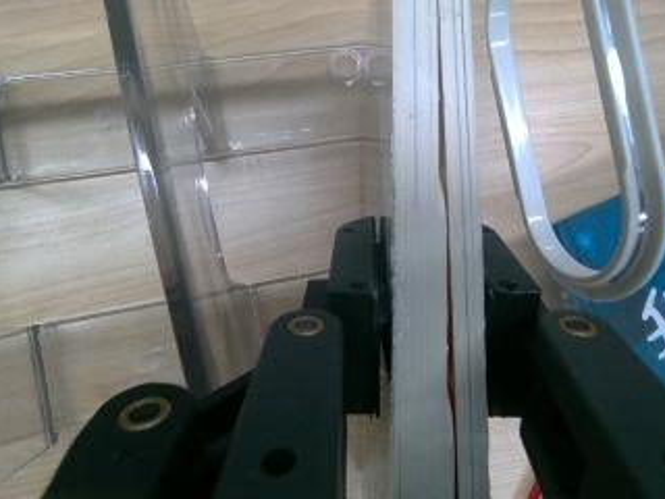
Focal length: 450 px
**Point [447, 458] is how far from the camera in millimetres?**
Depth: 68mm.

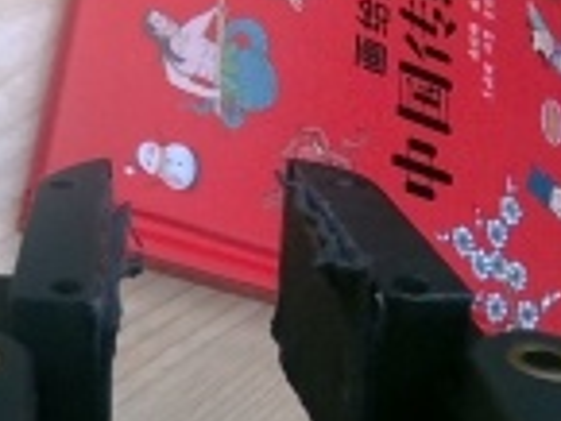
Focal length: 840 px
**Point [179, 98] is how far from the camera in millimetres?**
Depth: 177mm.

